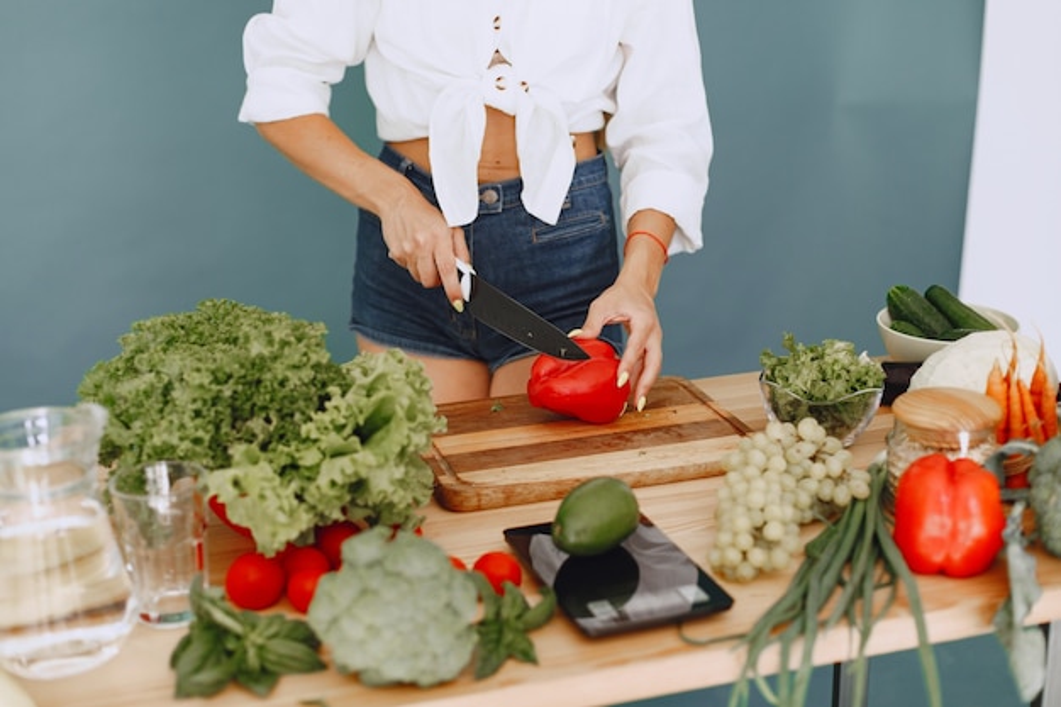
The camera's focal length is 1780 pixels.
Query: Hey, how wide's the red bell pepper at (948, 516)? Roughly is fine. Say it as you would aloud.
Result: Ten centimetres.
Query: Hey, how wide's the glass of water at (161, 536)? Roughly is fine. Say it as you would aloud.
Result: Seven centimetres.
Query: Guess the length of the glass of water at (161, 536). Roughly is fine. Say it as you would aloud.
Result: Fourteen centimetres.
